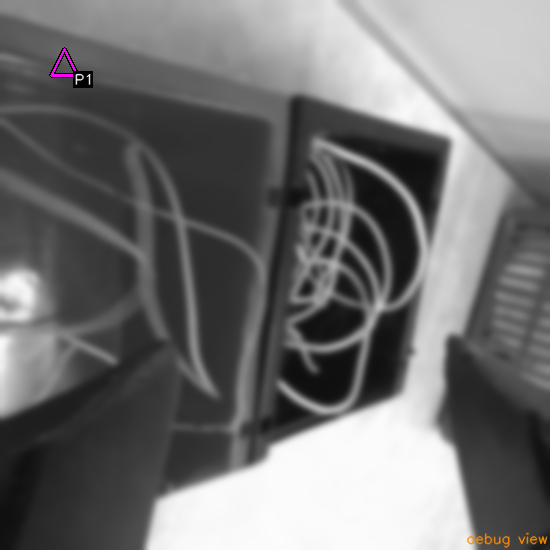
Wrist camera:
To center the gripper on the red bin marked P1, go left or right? left
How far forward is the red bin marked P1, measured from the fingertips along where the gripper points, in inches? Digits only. 1.3
